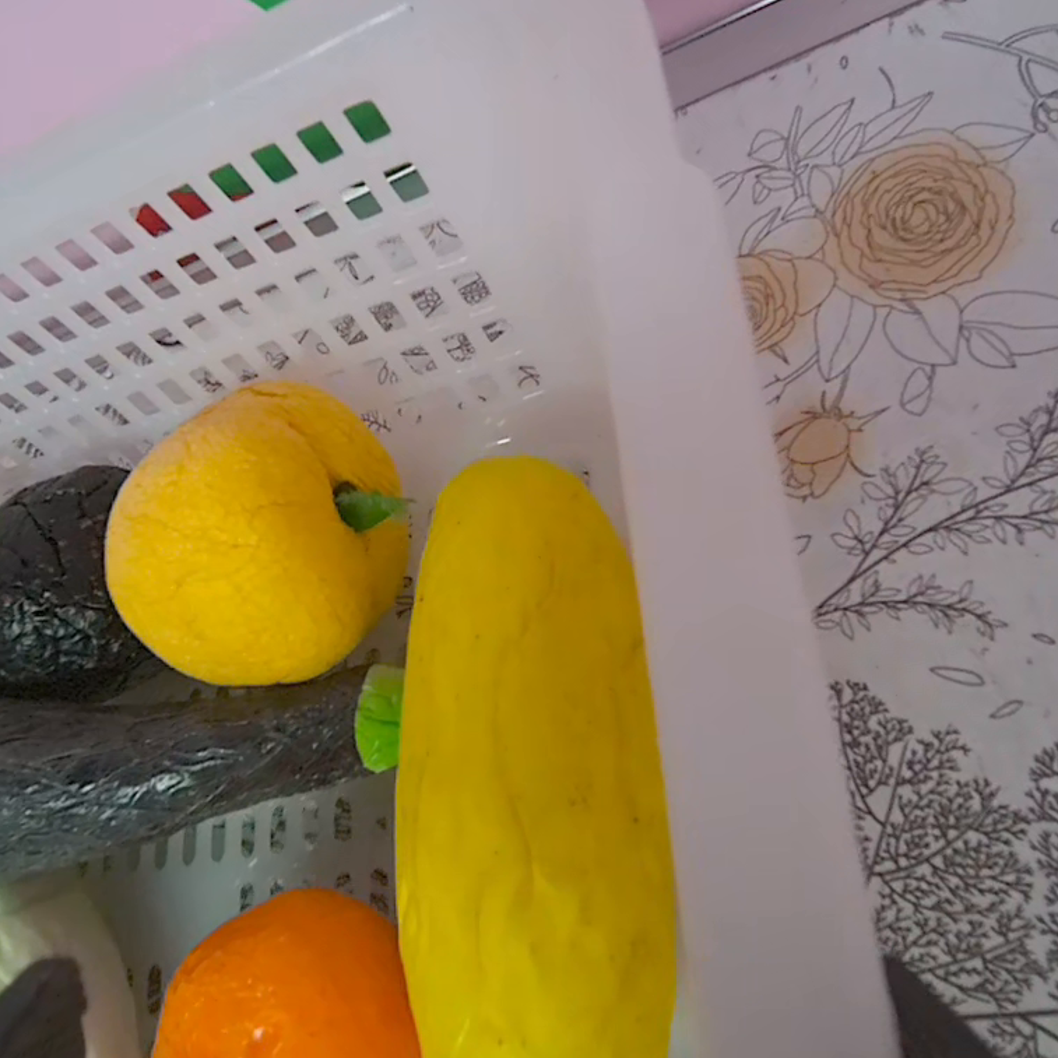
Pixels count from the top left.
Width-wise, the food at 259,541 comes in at 6.7 centimeters.
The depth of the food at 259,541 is 19.6 centimeters.
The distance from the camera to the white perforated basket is 19.5 centimeters.
